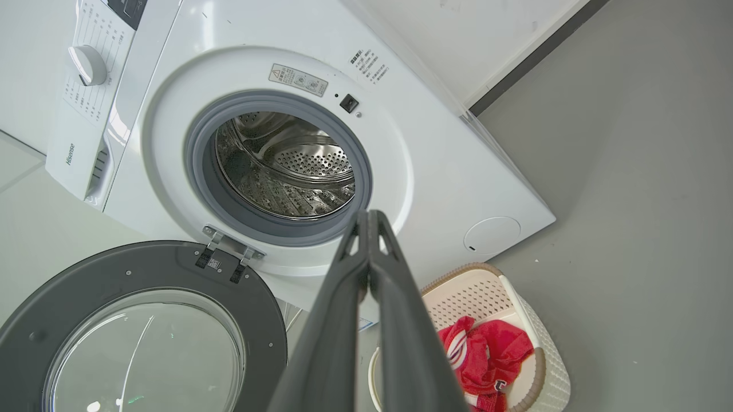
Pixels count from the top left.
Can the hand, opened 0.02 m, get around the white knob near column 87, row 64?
no
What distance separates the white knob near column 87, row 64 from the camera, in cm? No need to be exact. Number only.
38
